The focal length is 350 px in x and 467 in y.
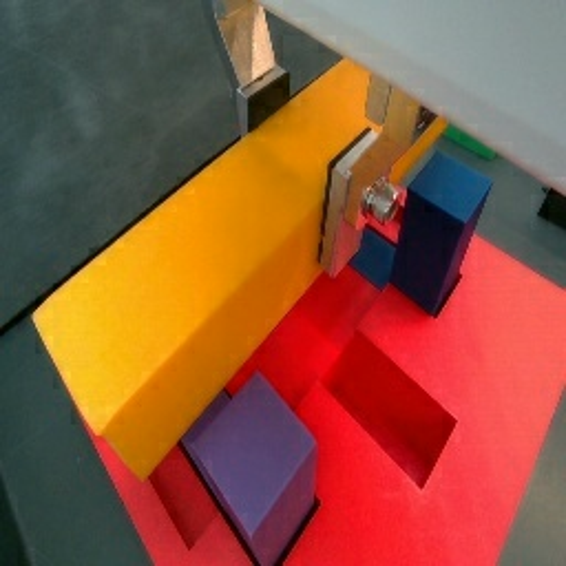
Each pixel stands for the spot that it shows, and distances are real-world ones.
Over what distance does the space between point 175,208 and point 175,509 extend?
0.115 metres

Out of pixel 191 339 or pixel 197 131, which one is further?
pixel 197 131

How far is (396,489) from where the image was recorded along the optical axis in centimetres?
15.5

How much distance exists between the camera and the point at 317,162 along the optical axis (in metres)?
0.123

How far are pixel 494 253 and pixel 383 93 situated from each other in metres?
0.164

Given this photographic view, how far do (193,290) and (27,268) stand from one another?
0.265m

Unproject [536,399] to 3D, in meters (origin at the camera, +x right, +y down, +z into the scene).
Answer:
(0.130, 0.043, 0.171)

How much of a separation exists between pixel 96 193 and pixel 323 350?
0.239m

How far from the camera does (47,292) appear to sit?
11.75 inches

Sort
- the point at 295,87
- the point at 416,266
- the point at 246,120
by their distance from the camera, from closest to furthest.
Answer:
the point at 246,120 → the point at 416,266 → the point at 295,87

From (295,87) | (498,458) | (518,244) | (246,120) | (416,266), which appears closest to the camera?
(246,120)

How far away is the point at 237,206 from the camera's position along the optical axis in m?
0.113

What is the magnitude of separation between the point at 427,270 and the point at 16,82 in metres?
0.336

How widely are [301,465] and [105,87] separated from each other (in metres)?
0.321

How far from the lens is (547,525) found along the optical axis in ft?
0.628

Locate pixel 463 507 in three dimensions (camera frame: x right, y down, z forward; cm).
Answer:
(8.2, 7.3, 15.0)

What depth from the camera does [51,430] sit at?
237 mm

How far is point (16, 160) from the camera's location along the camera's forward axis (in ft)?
0.932

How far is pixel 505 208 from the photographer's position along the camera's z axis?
31.4 cm

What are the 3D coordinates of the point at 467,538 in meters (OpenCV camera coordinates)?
(0.081, 0.080, 0.144)

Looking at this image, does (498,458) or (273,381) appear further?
(273,381)

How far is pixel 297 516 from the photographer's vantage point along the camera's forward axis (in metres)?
0.137

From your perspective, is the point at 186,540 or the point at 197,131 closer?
the point at 186,540
